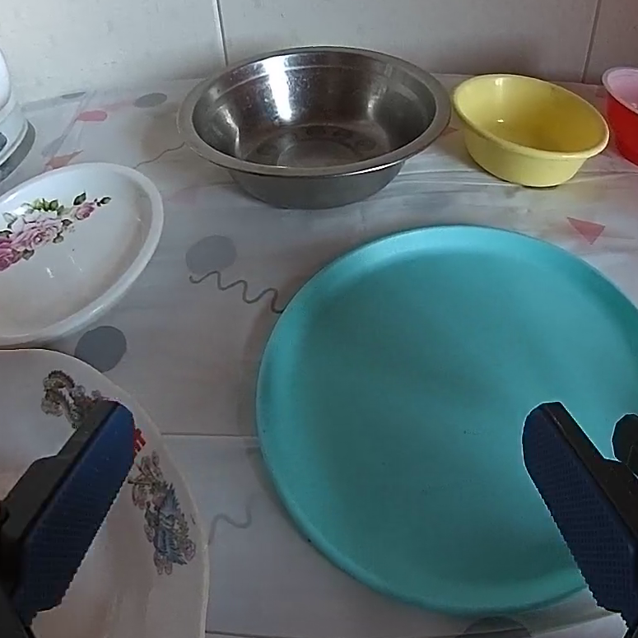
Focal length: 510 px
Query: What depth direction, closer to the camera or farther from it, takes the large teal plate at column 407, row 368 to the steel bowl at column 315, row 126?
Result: farther
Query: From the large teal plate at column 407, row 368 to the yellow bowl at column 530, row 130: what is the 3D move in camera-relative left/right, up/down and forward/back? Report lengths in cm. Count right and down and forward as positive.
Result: 12.3, -15.4, 13.5
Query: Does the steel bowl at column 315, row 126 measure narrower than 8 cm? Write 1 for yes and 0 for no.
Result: 0
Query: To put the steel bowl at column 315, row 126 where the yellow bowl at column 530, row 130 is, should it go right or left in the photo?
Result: right
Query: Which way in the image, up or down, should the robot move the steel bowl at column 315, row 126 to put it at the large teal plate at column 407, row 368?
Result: down
